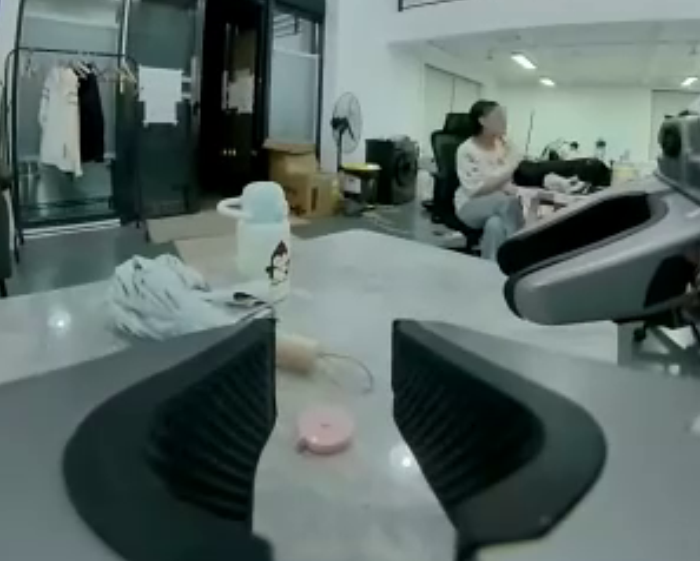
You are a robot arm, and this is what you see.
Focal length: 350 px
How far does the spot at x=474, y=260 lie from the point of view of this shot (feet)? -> 2.5 ft
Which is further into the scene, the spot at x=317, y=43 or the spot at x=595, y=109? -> the spot at x=595, y=109
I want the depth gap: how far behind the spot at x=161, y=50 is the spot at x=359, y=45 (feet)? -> 4.6 ft
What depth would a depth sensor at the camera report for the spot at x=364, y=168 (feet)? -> 12.8 ft
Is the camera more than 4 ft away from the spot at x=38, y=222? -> yep
